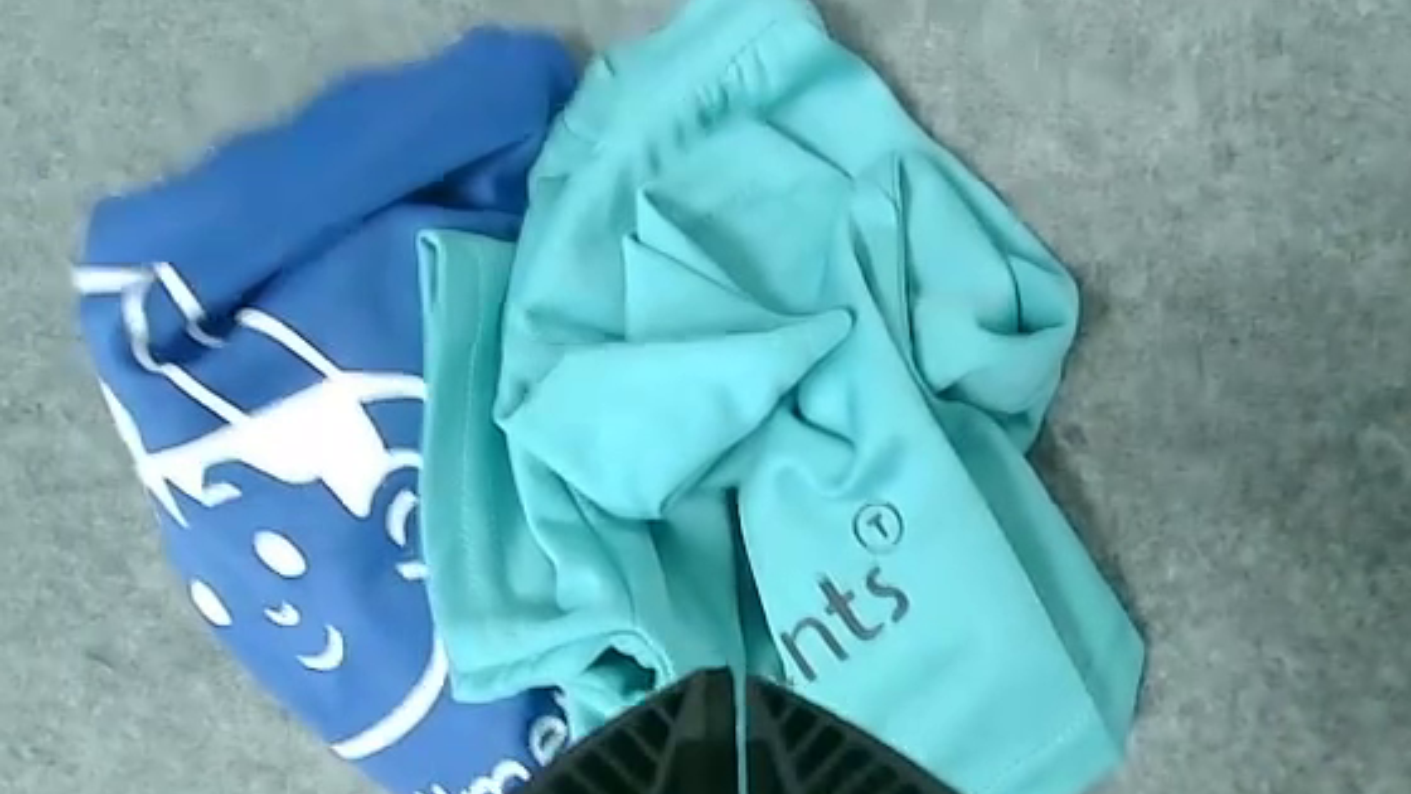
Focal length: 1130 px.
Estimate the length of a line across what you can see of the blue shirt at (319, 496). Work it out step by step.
Physical span ≈ 15.8 cm
Endpoints: (315, 732), (327, 87)
Span in the image = √((327 - 315)² + (732 - 87)²) = 645 px
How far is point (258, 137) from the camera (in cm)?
26.9
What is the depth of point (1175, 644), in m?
0.276
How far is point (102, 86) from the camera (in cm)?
32.4
